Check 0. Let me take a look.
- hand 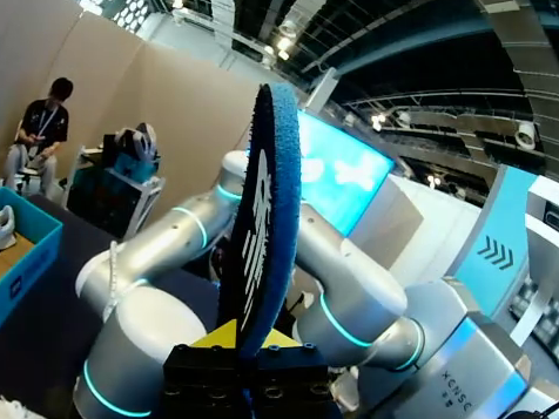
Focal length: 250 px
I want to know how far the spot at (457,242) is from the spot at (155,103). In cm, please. 338
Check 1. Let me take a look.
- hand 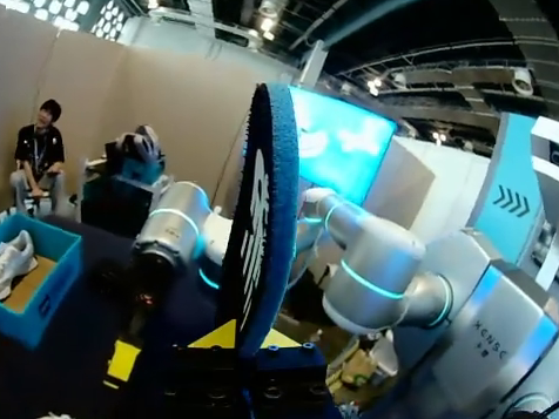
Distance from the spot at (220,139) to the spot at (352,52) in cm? 528
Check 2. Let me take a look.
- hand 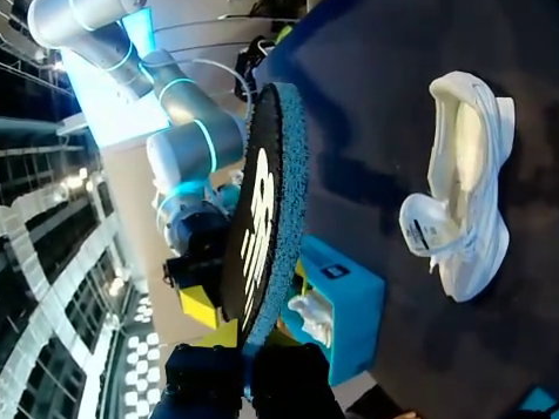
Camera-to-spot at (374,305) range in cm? 50
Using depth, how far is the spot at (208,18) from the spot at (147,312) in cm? 649
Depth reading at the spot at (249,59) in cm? 148
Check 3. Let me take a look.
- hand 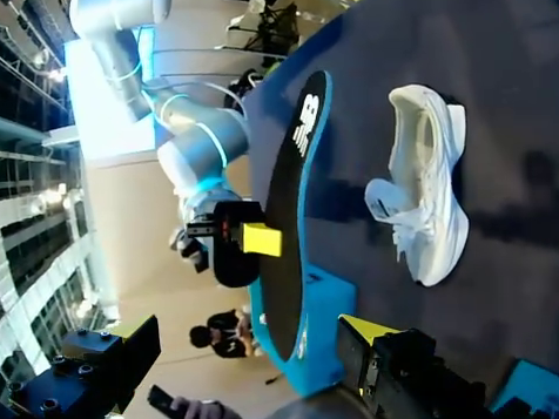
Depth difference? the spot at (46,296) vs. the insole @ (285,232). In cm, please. 305
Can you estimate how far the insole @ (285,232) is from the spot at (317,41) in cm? 58
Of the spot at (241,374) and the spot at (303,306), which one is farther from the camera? spot at (241,374)
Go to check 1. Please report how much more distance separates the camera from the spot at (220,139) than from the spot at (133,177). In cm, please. 48
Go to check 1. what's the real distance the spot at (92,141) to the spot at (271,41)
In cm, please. 542
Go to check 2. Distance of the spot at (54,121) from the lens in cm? 377
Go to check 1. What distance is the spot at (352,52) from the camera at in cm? 532
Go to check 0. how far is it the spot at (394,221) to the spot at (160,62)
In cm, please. 293
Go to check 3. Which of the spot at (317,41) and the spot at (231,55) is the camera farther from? spot at (231,55)
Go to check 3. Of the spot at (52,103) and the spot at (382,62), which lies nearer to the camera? spot at (382,62)
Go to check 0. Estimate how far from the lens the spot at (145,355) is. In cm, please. 15
